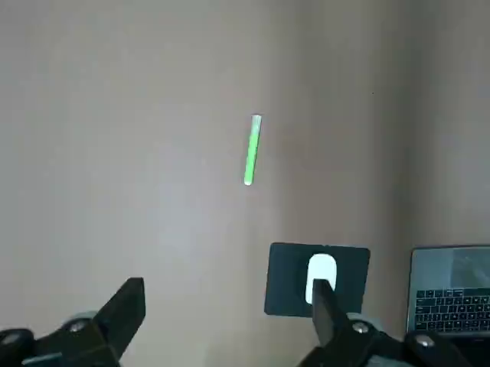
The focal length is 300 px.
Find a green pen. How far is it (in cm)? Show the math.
Location: (256, 118)
Endpoints: (247, 185), (257, 115)
Size in the image = sqrt((257 - 247)^2 + (185 - 115)^2) = 71 px
Physical size: about 13.6 cm
Depth = focal length * physical size / size in the image = 300 * 13.6 / 71 = 57.5 cm
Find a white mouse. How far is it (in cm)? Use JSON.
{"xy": [322, 265], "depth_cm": 60.0}
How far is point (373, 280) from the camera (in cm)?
62.1
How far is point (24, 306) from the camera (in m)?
0.62
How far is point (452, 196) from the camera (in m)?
0.59
